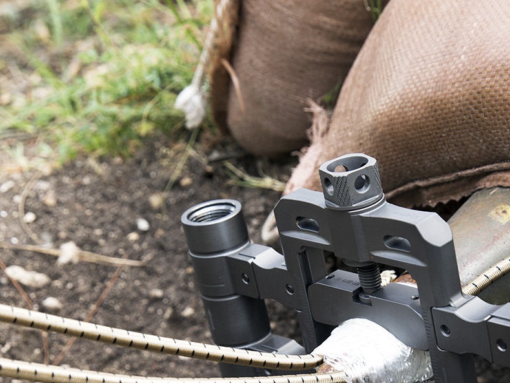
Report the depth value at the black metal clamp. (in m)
0.955 meters
